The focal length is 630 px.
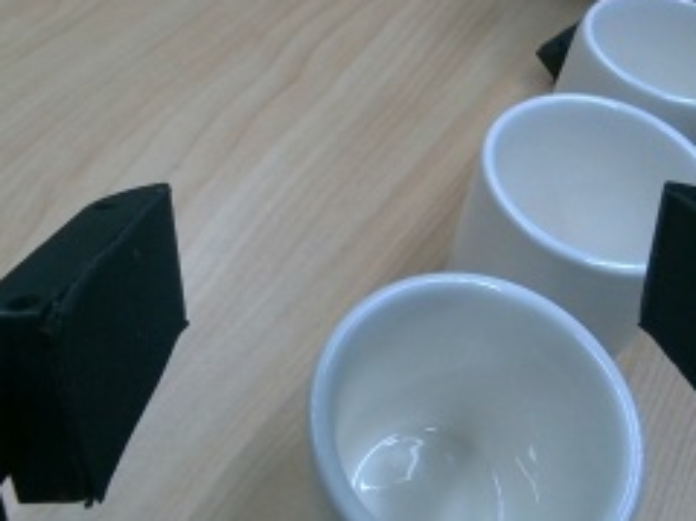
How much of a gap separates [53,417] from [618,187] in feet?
0.526

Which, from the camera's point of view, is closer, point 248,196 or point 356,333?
point 356,333

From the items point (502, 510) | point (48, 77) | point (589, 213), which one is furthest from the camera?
point (48, 77)

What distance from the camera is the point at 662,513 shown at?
0.178 meters

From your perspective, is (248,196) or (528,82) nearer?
(248,196)

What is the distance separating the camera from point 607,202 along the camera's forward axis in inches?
7.24

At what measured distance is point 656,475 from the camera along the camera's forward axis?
18.4 cm

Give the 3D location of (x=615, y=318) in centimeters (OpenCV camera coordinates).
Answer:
(6.6, 1.4, 15.3)

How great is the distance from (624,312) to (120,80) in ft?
0.740

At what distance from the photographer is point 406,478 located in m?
0.178

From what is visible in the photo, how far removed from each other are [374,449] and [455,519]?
0.029 m

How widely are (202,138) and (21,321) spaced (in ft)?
0.642

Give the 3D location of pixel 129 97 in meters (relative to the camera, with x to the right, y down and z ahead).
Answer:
(-0.092, -0.069, 0.269)

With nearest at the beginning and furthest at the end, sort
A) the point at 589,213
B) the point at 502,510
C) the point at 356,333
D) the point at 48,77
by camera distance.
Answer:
the point at 356,333
the point at 502,510
the point at 589,213
the point at 48,77

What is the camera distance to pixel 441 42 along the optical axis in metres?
0.309

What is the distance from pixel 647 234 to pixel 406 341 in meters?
0.084

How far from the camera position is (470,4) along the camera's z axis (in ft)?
1.085

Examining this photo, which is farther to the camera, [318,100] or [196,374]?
[318,100]

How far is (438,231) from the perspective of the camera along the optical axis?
236 millimetres

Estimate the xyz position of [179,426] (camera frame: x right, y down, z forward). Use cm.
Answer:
(-4.9, 4.8, 18.6)

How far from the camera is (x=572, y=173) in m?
0.186

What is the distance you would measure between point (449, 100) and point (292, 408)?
6.31 inches

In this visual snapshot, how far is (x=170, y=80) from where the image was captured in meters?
0.277
